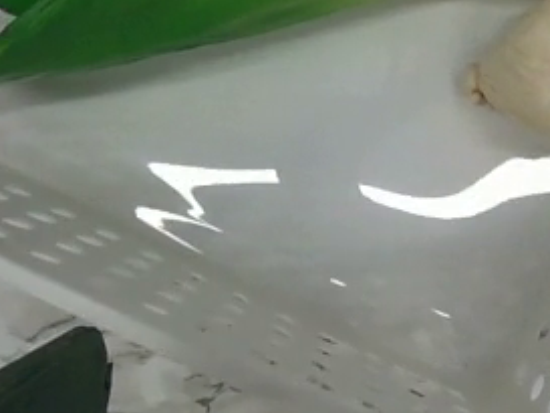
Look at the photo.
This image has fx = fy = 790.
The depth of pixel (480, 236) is 26.0 centimeters.
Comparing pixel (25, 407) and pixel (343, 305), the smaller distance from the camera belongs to pixel (25, 407).
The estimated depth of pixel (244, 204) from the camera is 26.6 centimeters.
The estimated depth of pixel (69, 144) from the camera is 27.1 centimeters.
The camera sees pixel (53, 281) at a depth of 18.7 centimeters.
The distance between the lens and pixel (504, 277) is 26.0 centimeters.
